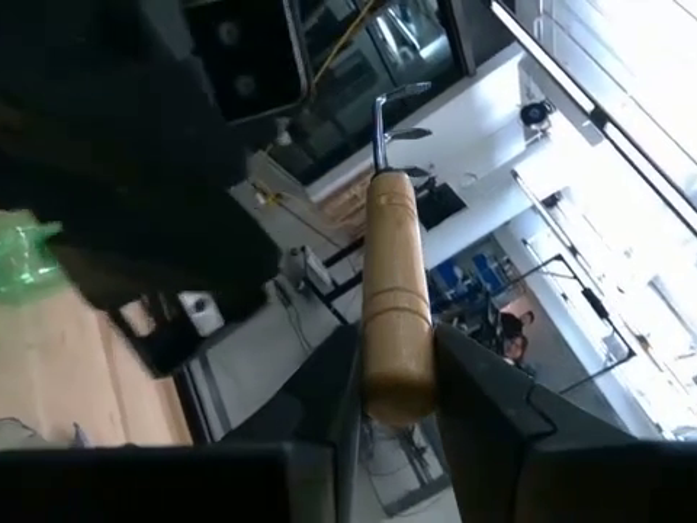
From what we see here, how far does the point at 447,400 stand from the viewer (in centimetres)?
8.6

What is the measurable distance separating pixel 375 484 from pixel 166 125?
3442 mm

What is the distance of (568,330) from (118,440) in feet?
14.950

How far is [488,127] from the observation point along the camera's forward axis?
16.303 ft

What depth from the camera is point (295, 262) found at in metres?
4.150

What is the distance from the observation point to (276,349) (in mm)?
2985

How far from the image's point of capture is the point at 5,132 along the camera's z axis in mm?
95

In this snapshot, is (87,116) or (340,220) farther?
(340,220)

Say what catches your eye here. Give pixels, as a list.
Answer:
- metal shaft (378, 134)

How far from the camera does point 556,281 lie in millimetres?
4550

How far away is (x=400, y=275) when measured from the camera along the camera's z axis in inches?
4.54

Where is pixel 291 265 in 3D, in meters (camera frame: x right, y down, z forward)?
(-0.486, 0.031, 4.033)

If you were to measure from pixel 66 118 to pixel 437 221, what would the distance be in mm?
4317

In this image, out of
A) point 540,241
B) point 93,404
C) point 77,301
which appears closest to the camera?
point 93,404

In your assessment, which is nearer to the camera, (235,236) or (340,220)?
(235,236)

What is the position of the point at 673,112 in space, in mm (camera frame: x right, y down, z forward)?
(2442, -1120, 3470)

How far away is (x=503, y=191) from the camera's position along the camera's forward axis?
501.0 cm

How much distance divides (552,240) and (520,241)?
0.310 metres
